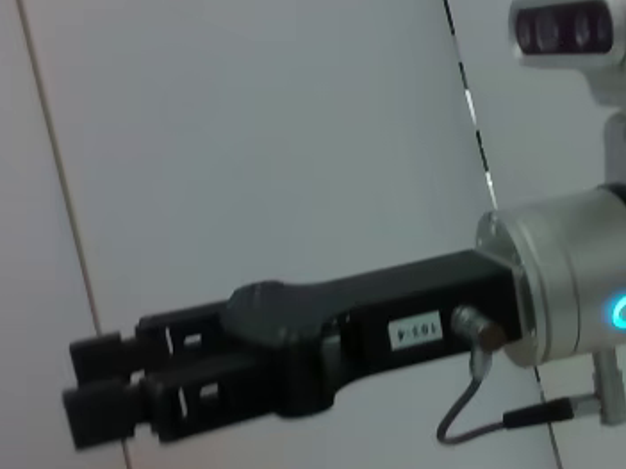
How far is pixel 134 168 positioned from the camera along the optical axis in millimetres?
656

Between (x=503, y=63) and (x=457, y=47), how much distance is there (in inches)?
1.90

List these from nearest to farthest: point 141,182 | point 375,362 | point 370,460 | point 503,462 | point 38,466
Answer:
point 375,362 < point 38,466 < point 141,182 < point 370,460 < point 503,462

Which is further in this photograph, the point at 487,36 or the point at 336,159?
the point at 487,36

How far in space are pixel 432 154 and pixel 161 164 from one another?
267 mm

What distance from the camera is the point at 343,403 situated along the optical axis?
0.73m

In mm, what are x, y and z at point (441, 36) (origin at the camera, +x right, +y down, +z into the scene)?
(106, -164, 902)

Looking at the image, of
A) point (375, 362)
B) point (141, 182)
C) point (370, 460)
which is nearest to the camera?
point (375, 362)

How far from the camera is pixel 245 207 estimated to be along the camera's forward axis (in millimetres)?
710

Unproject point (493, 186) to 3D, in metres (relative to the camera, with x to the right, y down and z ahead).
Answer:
(0.150, -0.040, 0.903)

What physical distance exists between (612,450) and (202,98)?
43.2cm

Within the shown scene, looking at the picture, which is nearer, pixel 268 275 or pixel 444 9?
pixel 268 275

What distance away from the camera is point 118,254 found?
634 mm

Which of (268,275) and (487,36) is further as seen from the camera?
(487,36)

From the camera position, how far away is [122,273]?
24.93 inches

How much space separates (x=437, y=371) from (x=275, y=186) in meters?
0.20

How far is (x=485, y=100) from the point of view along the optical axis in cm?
90.0

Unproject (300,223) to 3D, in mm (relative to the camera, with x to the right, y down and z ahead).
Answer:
(-9, -7, 742)

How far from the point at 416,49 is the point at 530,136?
0.12m

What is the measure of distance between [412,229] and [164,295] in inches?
9.59

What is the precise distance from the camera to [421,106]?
86.4 centimetres

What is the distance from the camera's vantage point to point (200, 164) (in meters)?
0.69

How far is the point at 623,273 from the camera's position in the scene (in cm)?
38.8
